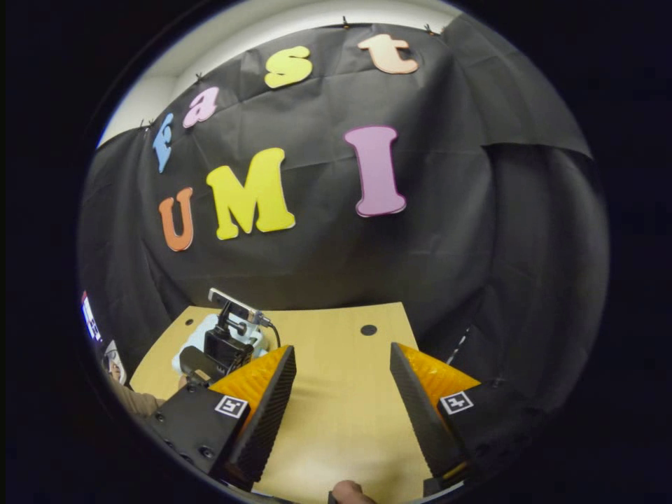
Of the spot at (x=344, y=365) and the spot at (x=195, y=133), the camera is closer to the spot at (x=344, y=365).
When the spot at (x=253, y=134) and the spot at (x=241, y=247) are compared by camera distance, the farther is the spot at (x=241, y=247).
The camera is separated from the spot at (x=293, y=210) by 74.6 cm.
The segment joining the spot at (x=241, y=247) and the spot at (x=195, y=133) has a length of 61.3 cm.
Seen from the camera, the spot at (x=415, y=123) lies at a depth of 62.8 cm.
